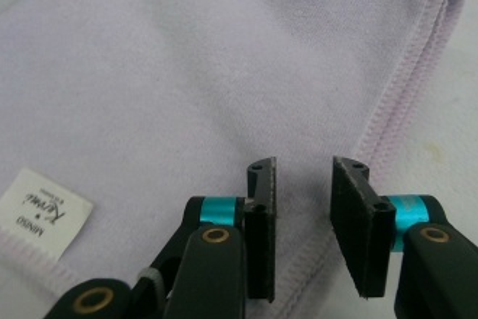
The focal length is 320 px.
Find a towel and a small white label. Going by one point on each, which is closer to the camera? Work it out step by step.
Towel: at (145, 93), depth ~ 16.4 cm
Small white label: at (36, 212), depth ~ 13.3 cm
Comparison: 13.3 < 16.4
Answer: small white label
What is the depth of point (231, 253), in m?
0.06
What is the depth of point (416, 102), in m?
0.15
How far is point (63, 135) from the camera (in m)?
0.15
